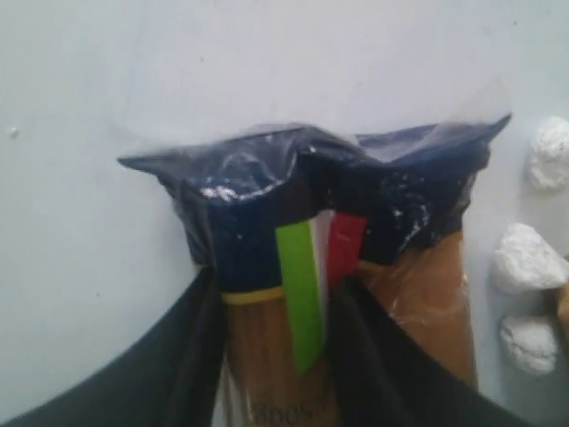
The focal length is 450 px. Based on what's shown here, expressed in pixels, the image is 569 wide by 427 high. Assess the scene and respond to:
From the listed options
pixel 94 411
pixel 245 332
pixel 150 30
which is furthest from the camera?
pixel 150 30

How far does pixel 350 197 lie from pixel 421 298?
1.17 inches

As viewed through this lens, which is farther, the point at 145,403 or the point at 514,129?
the point at 514,129

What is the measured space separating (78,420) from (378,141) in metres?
0.092

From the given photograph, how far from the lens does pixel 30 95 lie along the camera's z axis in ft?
0.393

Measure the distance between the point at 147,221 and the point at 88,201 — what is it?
0.054ft

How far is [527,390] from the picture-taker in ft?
0.500

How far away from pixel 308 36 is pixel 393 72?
0.083 feet

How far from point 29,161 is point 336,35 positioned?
0.088m

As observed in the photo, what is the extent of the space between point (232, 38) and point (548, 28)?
0.286 feet

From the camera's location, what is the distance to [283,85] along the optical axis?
125 mm

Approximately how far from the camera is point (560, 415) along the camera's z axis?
156 millimetres

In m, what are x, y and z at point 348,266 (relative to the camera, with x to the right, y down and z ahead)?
(0.014, 0.012, 0.101)

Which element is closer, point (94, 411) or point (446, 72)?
point (94, 411)

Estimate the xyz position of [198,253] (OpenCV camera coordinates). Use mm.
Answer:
(-19, 9, 102)

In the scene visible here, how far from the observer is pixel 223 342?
0.288ft

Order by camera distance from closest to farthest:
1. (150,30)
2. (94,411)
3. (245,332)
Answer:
(94,411) → (245,332) → (150,30)

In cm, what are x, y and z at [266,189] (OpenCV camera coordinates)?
(-0.3, -0.5, 8.8)

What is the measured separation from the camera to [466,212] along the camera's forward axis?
138 millimetres

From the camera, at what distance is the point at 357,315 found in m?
0.088

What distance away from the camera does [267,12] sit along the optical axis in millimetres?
121

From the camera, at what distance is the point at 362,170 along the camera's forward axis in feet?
0.306

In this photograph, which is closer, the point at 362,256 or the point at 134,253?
the point at 362,256
